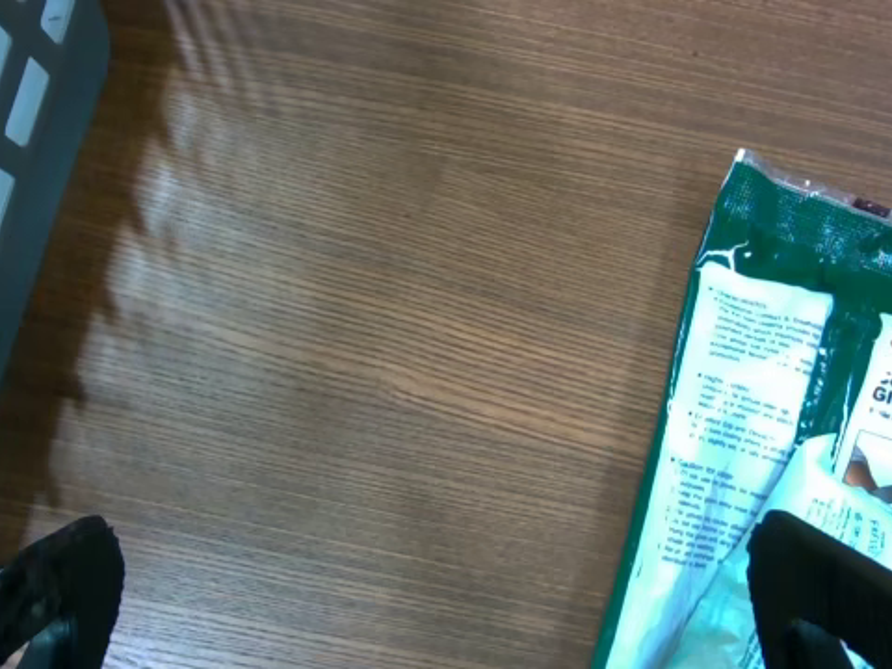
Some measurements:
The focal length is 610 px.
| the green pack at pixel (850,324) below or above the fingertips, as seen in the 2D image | above |
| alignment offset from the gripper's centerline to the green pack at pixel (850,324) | right 162 millimetres, down 25 millimetres |
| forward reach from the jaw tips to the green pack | 139 millimetres |
